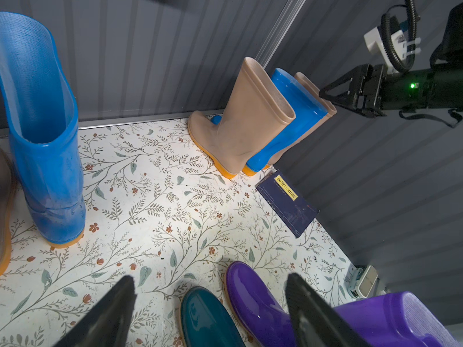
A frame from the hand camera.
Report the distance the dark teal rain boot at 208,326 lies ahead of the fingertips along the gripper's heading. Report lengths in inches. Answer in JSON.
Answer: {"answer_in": 4.4}
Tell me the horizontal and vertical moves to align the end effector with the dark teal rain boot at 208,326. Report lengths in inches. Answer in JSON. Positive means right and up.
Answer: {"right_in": 0.0, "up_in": -10.1}
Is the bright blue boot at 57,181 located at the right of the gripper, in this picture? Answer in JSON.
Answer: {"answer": false}
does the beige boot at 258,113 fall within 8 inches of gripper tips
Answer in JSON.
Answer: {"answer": false}
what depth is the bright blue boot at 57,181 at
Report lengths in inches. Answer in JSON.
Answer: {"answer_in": 6.9}
